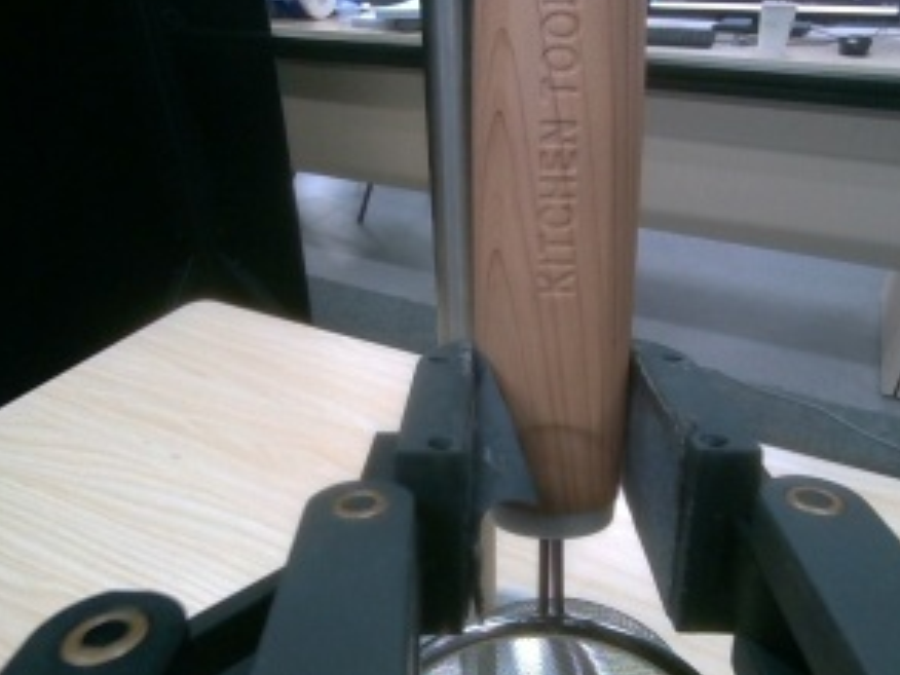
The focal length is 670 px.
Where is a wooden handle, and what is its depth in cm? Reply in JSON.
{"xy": [556, 29], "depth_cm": 8.7}
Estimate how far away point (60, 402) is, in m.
0.564
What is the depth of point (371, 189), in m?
2.634
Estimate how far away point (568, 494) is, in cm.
10.3
